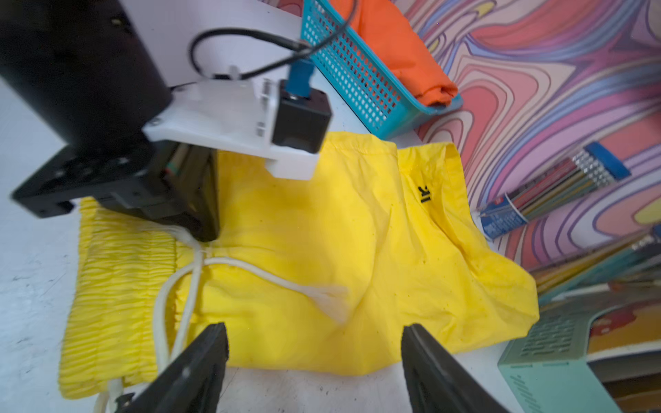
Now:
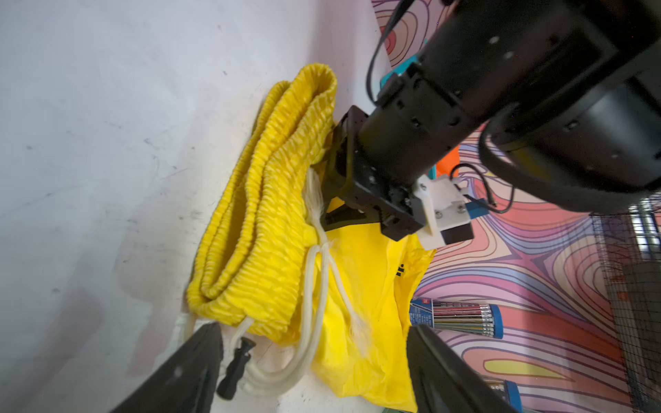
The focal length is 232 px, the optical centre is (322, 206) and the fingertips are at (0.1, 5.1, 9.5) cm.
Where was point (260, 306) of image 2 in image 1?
[115, 365]
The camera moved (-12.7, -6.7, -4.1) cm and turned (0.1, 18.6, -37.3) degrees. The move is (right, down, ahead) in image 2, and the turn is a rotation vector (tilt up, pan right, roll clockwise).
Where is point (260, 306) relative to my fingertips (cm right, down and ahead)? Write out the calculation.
In image 1: (115, 365)
Lens distortion: small
Corrected for the turn = (115, 365) rotated by (-0.1, -18.6, 37.3) degrees = (-195, 174)
Parallax in x = -195 - 260 = -455 px
Pixels from centre = -195 - 322 = -517 px
Depth = (focal length * move right - pixels from centre * move ahead) / parallax = (232 * (-12.7) - (-517) * (-4.1)) / (-455) = (-2946.4 - 2119.7) / (-455) = -5066.1 / (-455) = 11.1 cm
Right of the camera ~ -3.0 cm
Down from the camera ~ 4.5 cm
From the fingertips = (right, down, depth) - fingertips = (-3.0, 4.5, 11.1) - (0.1, 5.1, 9.5) = (-3.1, -0.6, 1.6) cm
Between the fingers? no
